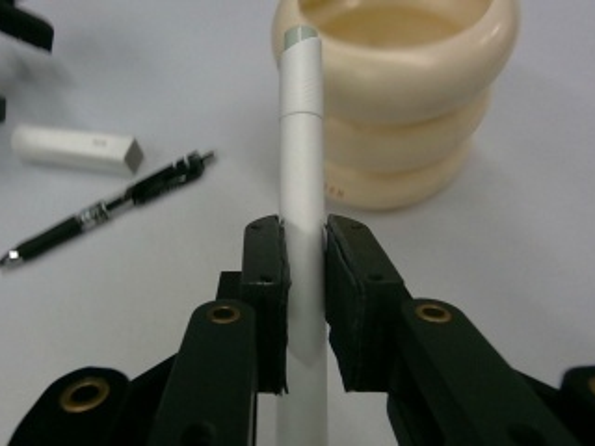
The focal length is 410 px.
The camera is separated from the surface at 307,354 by 8.4 cm.
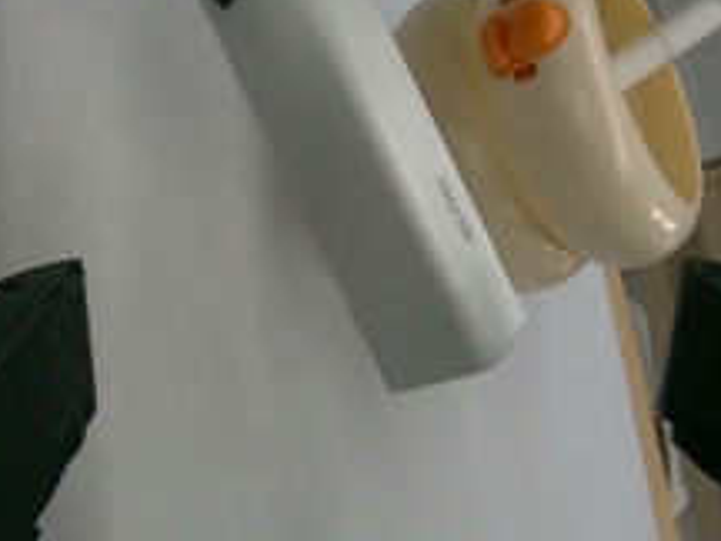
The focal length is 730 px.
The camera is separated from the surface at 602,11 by 24.3 cm.
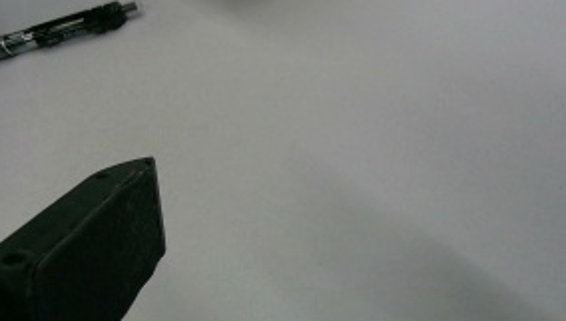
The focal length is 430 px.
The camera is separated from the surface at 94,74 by 23.5 cm.
